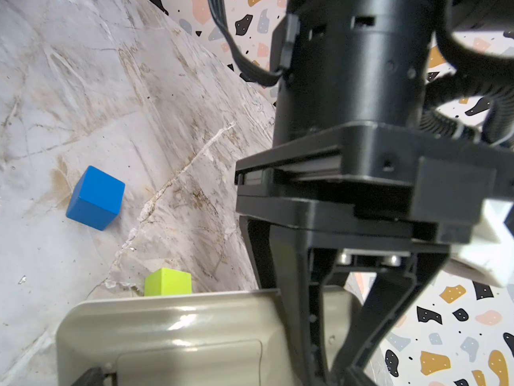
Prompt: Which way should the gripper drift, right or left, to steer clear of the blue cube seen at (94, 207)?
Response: Right

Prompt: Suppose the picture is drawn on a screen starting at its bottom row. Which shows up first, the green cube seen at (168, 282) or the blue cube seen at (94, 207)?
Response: The green cube

